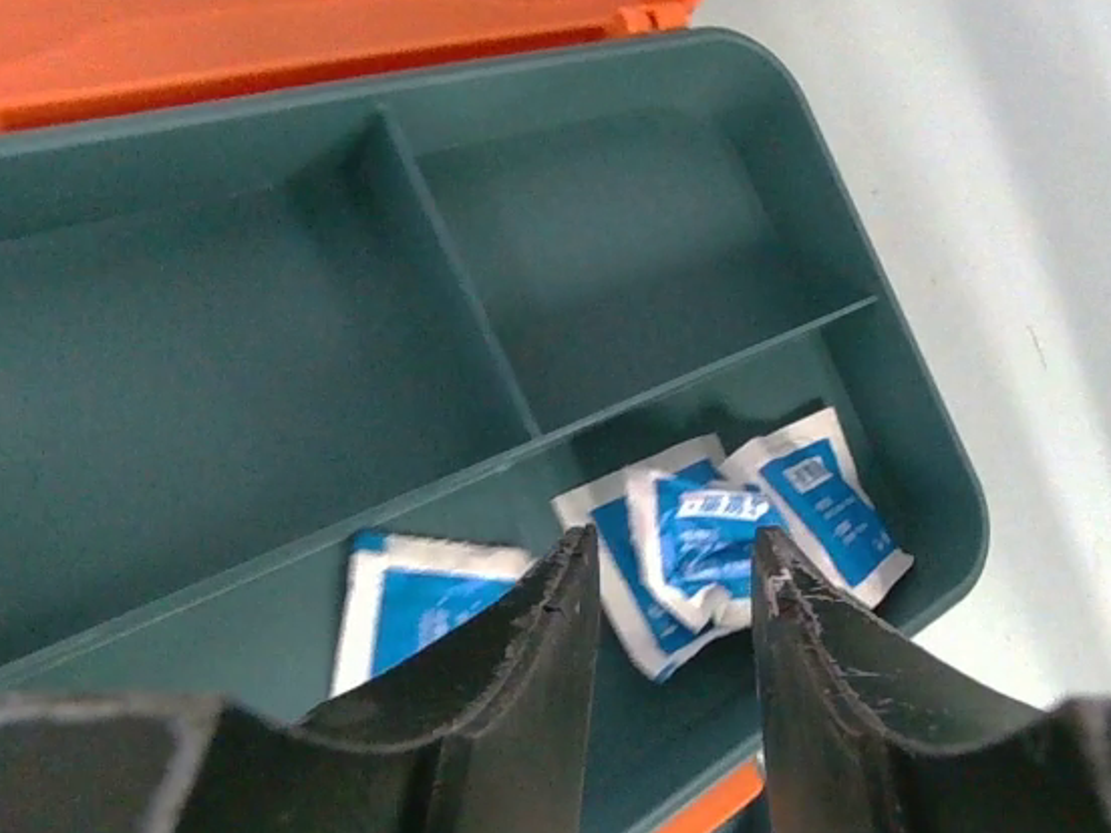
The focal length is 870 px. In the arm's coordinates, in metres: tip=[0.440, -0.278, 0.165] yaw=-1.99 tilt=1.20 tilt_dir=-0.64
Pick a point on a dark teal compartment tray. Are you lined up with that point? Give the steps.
Dark teal compartment tray: pixel (240, 328)
Going straight down, the gripper lands at: (568, 581)
Error right in the image: about -0.071 m
Error up in the image: about 0.046 m
Image right, in the arm's axes = (cos(yaw), sin(yaw)) = (cos(-1.99), sin(-1.99)) = (-0.407, -0.913)
Image up, in the arm's axes = (-sin(yaw), cos(yaw)) = (0.913, -0.407)
Move = error right * image right + error up * image up = -0.071 * (-0.407, -0.913) + 0.046 * (0.913, -0.407) = (0.071, 0.046) m
Target = tip + move = (0.440, -0.278) + (0.071, 0.046) = (0.511, -0.232) m
Distance to move = sqrt(0.071^2 + 0.046^2) = 0.085 m
Lined up (within 0.02 m)? 0.085 >= 0.02, so no
